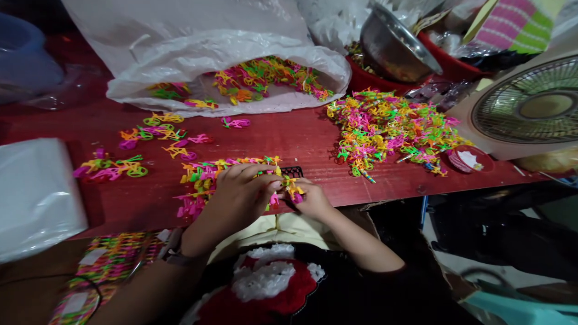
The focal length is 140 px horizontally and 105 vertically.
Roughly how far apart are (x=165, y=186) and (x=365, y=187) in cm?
48.4

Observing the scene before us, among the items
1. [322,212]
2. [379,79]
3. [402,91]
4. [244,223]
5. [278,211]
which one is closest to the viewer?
[244,223]

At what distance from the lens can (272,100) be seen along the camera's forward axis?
1.721ft

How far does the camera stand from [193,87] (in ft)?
1.77

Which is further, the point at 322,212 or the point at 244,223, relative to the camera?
the point at 322,212

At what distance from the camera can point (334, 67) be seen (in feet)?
1.42

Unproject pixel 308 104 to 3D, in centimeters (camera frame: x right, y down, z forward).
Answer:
(7.4, -27.9, 51.7)

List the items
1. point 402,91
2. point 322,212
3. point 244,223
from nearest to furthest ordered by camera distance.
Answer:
point 244,223
point 322,212
point 402,91

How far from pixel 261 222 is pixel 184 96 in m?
0.55

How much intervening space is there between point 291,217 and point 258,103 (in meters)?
0.49

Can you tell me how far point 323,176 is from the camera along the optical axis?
0.39 metres

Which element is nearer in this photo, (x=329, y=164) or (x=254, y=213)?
(x=254, y=213)

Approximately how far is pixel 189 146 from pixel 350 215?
2.471 ft

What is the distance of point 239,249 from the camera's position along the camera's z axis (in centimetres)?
38.0

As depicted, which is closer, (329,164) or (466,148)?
(329,164)

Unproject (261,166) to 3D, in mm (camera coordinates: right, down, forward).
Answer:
(-46, 9, 265)

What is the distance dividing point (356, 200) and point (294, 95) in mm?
520

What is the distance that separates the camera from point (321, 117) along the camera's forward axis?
0.50 meters

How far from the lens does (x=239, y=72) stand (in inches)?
21.30

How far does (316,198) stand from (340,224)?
0.09 meters

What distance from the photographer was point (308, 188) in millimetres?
295

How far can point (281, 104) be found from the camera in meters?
0.51

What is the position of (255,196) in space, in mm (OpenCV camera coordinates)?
(-47, 66, 221)
